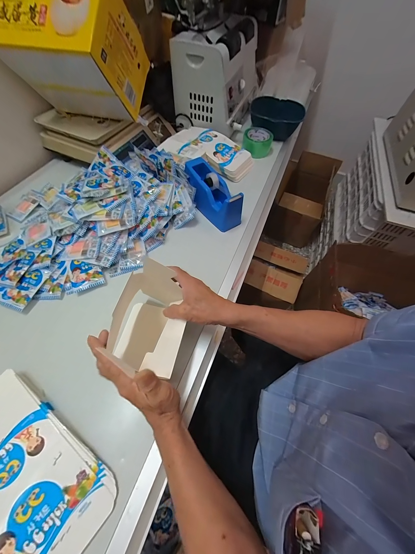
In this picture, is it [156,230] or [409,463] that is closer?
[409,463]

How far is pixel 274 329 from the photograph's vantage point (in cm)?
34.1

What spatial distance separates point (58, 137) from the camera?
25.35 inches

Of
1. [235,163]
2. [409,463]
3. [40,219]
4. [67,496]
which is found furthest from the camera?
[235,163]

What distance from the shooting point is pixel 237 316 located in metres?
0.334

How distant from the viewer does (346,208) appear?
1125 millimetres

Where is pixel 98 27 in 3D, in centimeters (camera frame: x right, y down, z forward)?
(-22.8, -52.2, 43.9)

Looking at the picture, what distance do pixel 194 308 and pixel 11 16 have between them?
0.754 metres

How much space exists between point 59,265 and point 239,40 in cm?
89.9

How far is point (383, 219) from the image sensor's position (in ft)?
2.672

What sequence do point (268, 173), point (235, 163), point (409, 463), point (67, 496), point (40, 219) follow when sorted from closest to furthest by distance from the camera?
point (409, 463) < point (67, 496) < point (40, 219) < point (235, 163) < point (268, 173)

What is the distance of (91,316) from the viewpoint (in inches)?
19.89

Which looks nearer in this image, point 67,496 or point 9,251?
point 67,496

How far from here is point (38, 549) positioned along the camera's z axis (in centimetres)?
26.5

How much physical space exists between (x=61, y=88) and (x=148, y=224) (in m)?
0.490

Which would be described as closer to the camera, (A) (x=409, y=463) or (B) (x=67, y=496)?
(A) (x=409, y=463)

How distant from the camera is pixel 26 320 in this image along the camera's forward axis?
0.436 m

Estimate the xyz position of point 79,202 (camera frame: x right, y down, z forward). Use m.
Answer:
(-0.314, -0.184, 0.514)

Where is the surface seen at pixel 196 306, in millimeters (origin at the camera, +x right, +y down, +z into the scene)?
(-18, 47, 334)

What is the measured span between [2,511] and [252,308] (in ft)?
1.421

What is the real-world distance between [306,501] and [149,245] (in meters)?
0.503

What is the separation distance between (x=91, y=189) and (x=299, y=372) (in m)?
0.594

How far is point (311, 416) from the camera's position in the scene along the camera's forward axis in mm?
271
